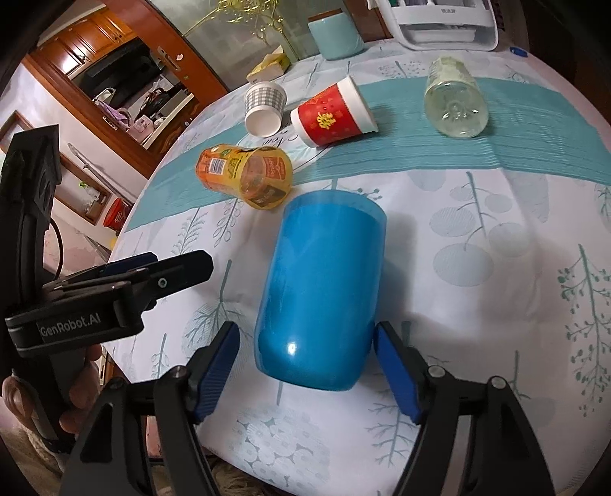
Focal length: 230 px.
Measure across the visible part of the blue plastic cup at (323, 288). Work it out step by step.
Real size ≈ 5.8 cm
Opposite edges: (267, 276), (376, 300)
Size in pixels = sqrt((376 - 267)^2 + (300 - 276)^2) = 112 px
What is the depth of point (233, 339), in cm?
10.6
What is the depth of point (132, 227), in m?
0.45
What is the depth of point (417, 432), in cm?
10.0
